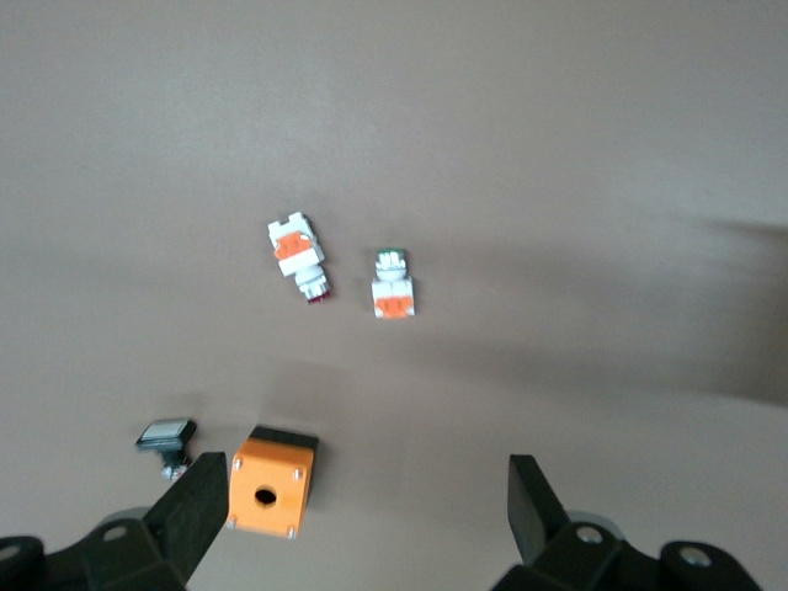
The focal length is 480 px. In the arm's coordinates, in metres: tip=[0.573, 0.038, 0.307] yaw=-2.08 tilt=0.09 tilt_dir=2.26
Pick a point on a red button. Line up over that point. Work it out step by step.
Red button: pixel (299, 255)
Going straight down, the gripper lands at: (397, 313)
Gap right in the picture ≈ -0.089 m
Gap up in the picture ≈ 0.055 m
Picture right, in the arm's axes = (cos(yaw), sin(yaw)) = (cos(-2.08), sin(-2.08)) = (-0.487, -0.873)
Picture up, in the arm's axes = (-sin(yaw), cos(yaw)) = (0.873, -0.487)
Move = gap right × picture right + gap up × picture up = -0.089 × (-0.487, -0.873) + 0.055 × (0.873, -0.487) = (0.091, 0.051) m
Target = tip + move = (0.573, 0.038) + (0.091, 0.051) = (0.664, 0.089) m
Distance to move = √(0.091² + 0.051²) = 0.104 m
Lined up before moving (within 0.02 m)? 0.104 ≥ 0.02, so no
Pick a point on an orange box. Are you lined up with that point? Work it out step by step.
Orange box: pixel (273, 479)
Going straight down, the gripper lands at: (397, 313)
Gap right in the picture ≈ -0.119 m
Gap up in the picture ≈ -0.154 m
Picture right, in the arm's axes = (cos(yaw), sin(yaw)) = (cos(-2.08), sin(-2.08)) = (-0.487, -0.873)
Picture up, in the arm's axes = (-sin(yaw), cos(yaw)) = (0.873, -0.487)
Move = gap right × picture right + gap up × picture up = -0.119 × (-0.487, -0.873) + (-0.154) × (0.873, -0.487) = (-0.076, 0.179) m
Target = tip + move = (0.573, 0.038) + (-0.076, 0.179) = (0.497, 0.217) m
Distance to move = √((-0.076)² + 0.179²) = 0.194 m
Lined up (within 0.02 m)? 0.194 ≥ 0.02, so no
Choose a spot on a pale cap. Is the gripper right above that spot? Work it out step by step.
Pale cap: pixel (163, 437)
Going straight down, the gripper lands at: (397, 313)
Gap right in the picture ≈ -0.243 m
Gap up in the picture ≈ -0.129 m
Picture right, in the arm's axes = (cos(yaw), sin(yaw)) = (cos(-2.08), sin(-2.08)) = (-0.487, -0.873)
Picture up, in the arm's axes = (-sin(yaw), cos(yaw)) = (0.873, -0.487)
Move = gap right × picture right + gap up × picture up = -0.243 × (-0.487, -0.873) + (-0.129) × (0.873, -0.487) = (0.006, 0.275) m
Target = tip + move = (0.573, 0.038) + (0.006, 0.275) = (0.579, 0.313) m
Distance to move = √(0.006² + 0.275²) = 0.275 m
Lined up (within 0.02 m)? 0.275 ≥ 0.02, so no
